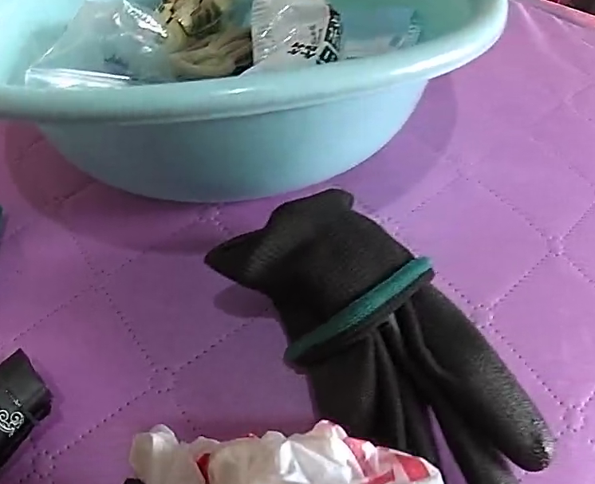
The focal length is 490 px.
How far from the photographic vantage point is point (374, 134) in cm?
21.3

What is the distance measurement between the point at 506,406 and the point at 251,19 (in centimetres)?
22.9

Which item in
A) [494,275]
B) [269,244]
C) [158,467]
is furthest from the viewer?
[494,275]

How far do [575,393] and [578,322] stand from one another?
0.04 meters

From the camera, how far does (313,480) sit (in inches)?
3.36

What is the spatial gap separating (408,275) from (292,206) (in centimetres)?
4.6

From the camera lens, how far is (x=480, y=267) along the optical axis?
0.21m

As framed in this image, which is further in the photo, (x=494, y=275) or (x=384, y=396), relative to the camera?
(x=494, y=275)

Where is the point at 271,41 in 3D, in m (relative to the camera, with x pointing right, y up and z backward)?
(-0.011, 0.109, -0.248)

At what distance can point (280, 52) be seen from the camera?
0.24 meters

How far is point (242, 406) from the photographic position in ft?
0.58

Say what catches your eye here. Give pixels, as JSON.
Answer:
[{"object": "teal basin", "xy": [168, 130]}]

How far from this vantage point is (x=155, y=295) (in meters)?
0.20

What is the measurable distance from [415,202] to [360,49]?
97mm

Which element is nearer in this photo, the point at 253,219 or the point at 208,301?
the point at 208,301

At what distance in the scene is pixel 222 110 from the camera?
13.3 centimetres

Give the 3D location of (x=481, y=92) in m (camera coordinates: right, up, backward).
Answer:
(0.117, 0.100, -0.289)

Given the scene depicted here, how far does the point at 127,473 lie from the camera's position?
0.521 feet
